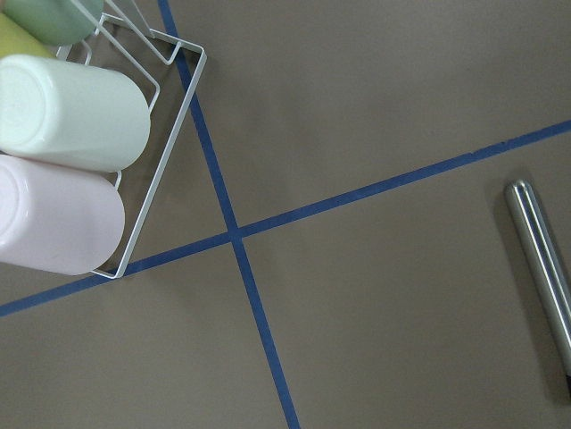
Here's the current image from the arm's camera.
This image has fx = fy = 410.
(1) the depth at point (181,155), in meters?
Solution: Depth: 0.387 meters.
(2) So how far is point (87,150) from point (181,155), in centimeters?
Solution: Around 13.1 centimeters.
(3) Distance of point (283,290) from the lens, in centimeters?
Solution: 37.5 centimeters.
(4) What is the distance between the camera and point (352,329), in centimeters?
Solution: Around 37.1 centimeters.
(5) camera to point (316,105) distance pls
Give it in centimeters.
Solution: Its depth is about 39.0 centimeters.
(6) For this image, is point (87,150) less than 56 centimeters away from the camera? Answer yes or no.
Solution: Yes.
